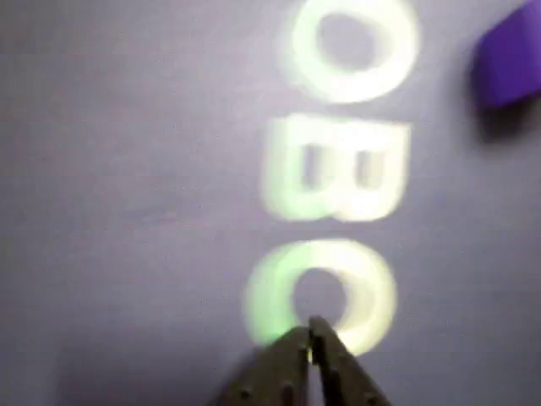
### Can u tell how long the green lettering is
Measure in inches. Just the number.
2.3

### So how far away from us is the green lettering in this picture? Measure in inches. Just the number.
4.5

### Set the gripper width for the green lettering: how wide is it? Measure in inches. Just the number.
1.5

